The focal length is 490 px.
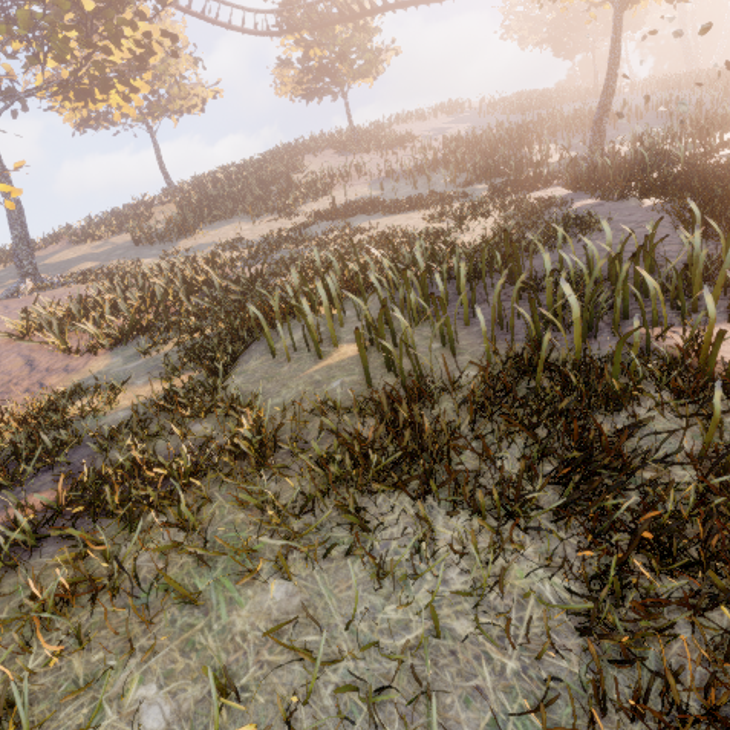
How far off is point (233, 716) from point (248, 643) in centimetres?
39

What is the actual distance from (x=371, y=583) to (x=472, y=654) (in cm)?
77

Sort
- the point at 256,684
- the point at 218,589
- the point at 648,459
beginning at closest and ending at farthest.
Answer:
the point at 256,684 → the point at 218,589 → the point at 648,459

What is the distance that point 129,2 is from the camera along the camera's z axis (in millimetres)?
19175

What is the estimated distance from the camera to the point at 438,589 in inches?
126

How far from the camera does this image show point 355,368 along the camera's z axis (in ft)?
22.2

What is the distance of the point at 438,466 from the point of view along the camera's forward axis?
14.0 feet

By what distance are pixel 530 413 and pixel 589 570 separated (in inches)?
66.1

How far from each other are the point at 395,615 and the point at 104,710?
5.78 ft

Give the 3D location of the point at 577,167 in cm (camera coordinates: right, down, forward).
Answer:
(850, -789, 1865)

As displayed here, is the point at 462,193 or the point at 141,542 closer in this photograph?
the point at 141,542

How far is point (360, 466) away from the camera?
441 centimetres

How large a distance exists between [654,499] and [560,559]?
0.85 meters

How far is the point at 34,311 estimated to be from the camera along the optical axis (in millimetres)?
13665

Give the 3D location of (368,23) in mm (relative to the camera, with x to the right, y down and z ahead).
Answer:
(282, -24731, 34081)

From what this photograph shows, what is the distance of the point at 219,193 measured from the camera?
33993mm

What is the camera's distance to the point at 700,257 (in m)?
5.80

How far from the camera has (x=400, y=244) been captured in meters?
14.0

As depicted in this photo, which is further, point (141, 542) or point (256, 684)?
point (141, 542)

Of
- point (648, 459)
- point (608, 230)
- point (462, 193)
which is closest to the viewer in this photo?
point (648, 459)

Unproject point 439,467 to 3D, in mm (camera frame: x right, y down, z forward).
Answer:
(657, 870, 4238)

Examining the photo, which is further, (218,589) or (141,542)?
(141,542)

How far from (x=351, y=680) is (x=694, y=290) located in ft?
19.1
